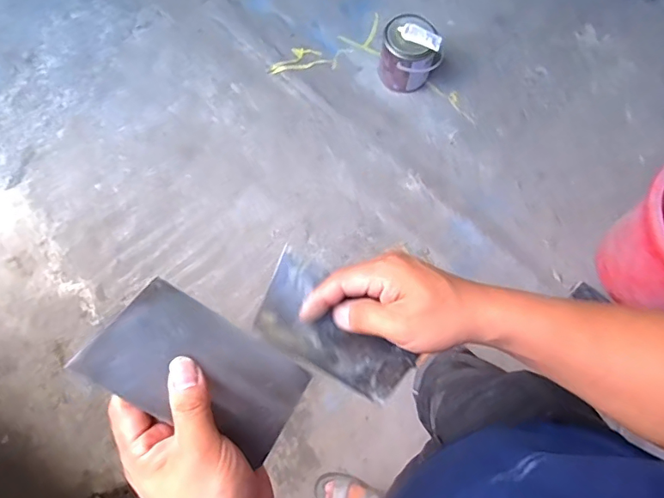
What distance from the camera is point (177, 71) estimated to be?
1.602 meters

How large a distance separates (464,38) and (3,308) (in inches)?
69.04

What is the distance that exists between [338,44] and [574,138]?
0.846 m

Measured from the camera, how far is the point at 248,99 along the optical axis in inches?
61.23

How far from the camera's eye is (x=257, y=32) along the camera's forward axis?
5.430ft

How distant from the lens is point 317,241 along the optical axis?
1.424 m

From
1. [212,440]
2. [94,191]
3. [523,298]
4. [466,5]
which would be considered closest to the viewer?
[212,440]

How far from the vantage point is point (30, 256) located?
1.538 m

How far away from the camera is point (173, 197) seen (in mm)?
1490

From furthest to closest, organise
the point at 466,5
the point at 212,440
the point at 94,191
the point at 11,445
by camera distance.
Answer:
1. the point at 466,5
2. the point at 94,191
3. the point at 11,445
4. the point at 212,440

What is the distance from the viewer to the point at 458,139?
1.554 metres

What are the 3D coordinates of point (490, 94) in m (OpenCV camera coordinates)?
(0.537, -0.524, 1.661)

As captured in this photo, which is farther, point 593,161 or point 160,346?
point 593,161

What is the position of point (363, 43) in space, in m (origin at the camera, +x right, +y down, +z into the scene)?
(0.108, -0.702, 1.676)

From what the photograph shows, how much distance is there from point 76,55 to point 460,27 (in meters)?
1.334

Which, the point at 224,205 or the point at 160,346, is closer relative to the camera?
the point at 160,346

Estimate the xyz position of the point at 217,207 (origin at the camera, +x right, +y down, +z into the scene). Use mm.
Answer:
(-341, -124, 1465)

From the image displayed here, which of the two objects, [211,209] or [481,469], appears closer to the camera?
[481,469]

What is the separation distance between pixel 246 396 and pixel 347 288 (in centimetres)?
10.2

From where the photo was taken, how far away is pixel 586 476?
31.0 centimetres

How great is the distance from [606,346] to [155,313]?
0.992 feet

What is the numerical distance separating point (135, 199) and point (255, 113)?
18.00 inches

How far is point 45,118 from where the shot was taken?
164.1cm
